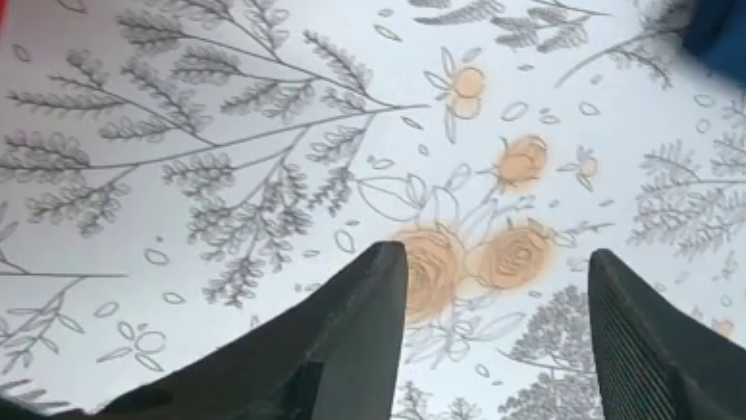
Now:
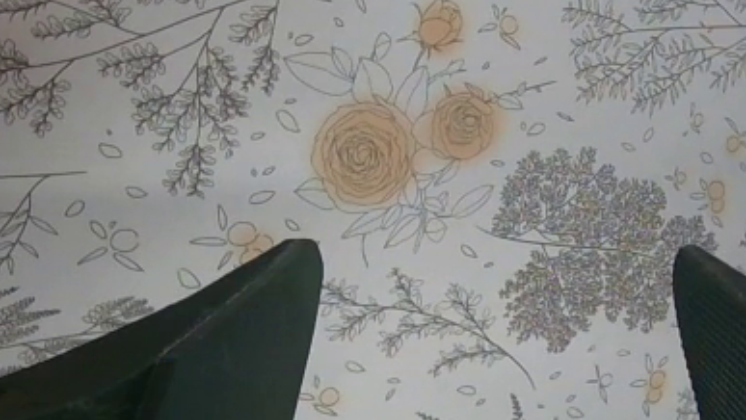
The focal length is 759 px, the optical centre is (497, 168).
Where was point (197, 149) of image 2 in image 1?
[246, 262]
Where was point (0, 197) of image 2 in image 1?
[30, 293]
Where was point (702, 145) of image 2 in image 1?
[726, 289]
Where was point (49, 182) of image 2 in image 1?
[85, 282]
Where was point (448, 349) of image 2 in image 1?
out of view
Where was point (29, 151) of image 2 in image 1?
[71, 251]
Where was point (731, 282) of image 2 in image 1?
on the gripper
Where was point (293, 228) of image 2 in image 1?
hidden
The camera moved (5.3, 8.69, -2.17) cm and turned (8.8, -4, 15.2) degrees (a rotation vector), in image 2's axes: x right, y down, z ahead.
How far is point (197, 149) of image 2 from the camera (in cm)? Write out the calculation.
In image 1: (246, 262)
Lens distortion: small
Without the rotation = (246, 262) rotated by (-8.8, 4, -15.2) degrees = (344, 437)
Shift in y = 437 - 149 = 288 px
Pixels from centre = 437 - 168 = 269 px
Depth = (focal length · move down - pixels from centre · move ahead) / shift = (759 · 8.69 - 269 · (-2.17)) / 288 = (6595.71 - (-583.73)) / 288 = 7179.44 / 288 = 24.9 cm
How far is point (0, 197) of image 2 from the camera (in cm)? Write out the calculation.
In image 1: (30, 293)
Lens distortion: small
Without the rotation = (30, 293) rotated by (-8.8, 4, -15.2) degrees = (143, 523)
Shift in y = 523 - 197 = 326 px
Pixels from centre = 523 - 168 = 355 px
Depth = (focal length · move down - pixels from centre · move ahead) / shift = (759 · 8.69 - 355 · (-2.17)) / 326 = (6595.71 - (-770.35)) / 326 = 7366.06 / 326 = 22.6 cm
